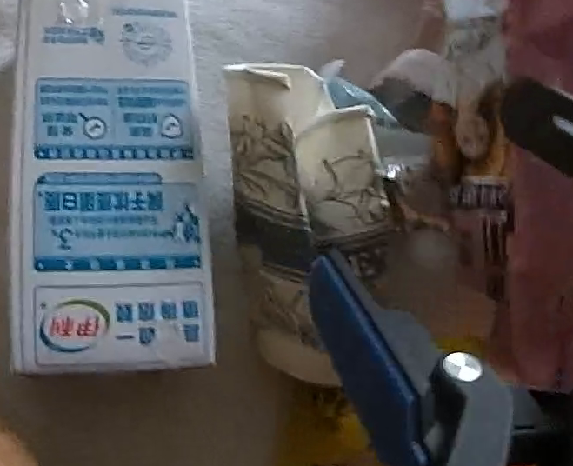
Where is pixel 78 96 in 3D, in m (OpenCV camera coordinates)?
(-0.056, -0.037, 0.133)

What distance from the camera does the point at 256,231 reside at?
0.506 ft

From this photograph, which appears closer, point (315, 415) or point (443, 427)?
point (443, 427)

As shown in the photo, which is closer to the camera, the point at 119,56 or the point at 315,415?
the point at 119,56

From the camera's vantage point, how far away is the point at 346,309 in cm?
10.4

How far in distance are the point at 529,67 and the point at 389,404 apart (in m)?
0.109

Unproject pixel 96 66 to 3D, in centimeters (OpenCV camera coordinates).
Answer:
(-5.2, -4.6, 13.7)

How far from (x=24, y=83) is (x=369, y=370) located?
0.112 metres

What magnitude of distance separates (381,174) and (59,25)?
10.3cm

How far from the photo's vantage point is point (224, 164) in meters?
0.188

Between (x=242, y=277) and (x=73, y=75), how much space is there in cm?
8.9

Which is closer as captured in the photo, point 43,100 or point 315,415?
point 43,100

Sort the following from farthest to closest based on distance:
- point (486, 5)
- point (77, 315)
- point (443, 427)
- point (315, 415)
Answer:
point (315, 415), point (486, 5), point (77, 315), point (443, 427)

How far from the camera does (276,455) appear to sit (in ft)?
0.591

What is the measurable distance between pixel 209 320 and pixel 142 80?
2.70 inches

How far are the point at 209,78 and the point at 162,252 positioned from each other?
0.083 meters

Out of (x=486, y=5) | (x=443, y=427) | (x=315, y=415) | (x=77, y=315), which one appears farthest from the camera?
(x=315, y=415)

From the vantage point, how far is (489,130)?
15.2 centimetres

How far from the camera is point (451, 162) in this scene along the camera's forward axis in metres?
0.161

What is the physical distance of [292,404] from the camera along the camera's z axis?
7.28 inches

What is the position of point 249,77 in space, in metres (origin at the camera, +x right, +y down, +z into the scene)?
(-0.010, -0.044, 0.147)

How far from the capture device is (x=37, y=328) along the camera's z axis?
0.121 m

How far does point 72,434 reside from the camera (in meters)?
0.153
